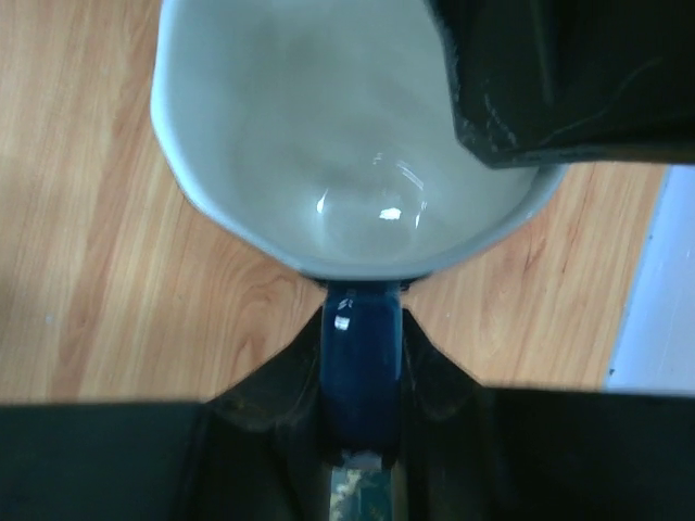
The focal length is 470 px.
Query: Out of point (x=241, y=301) and point (x=362, y=313), which is closer in?
Result: point (x=362, y=313)
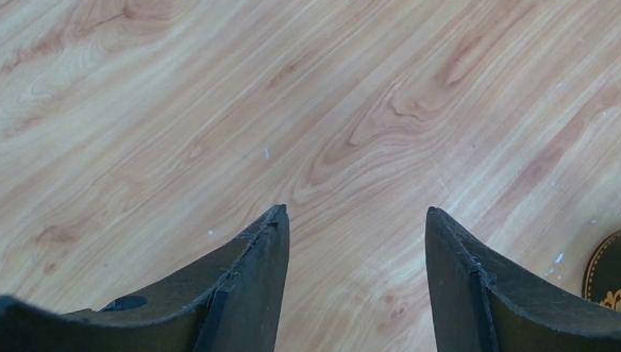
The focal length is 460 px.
Query: Out of point (x=231, y=171) and point (x=195, y=332), which is closer in?
Result: point (x=195, y=332)
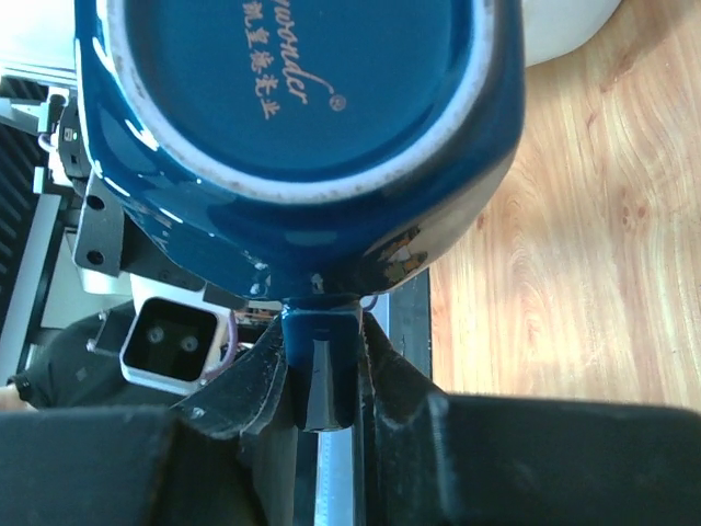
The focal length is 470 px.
Query: Out of point (x=425, y=442) and point (x=158, y=114), which is closer in?
Result: point (x=425, y=442)
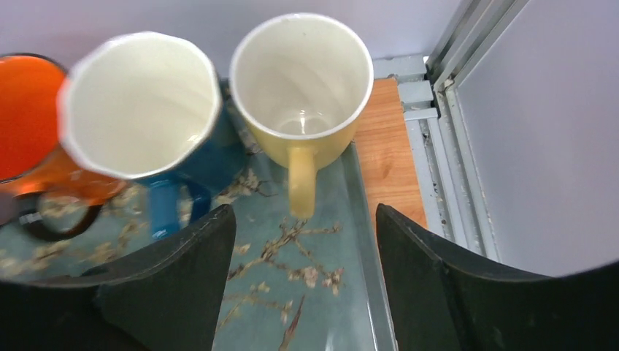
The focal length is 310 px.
Query: Out of point (x=169, y=185) and point (x=402, y=106), which is closer in?
Result: point (x=169, y=185)
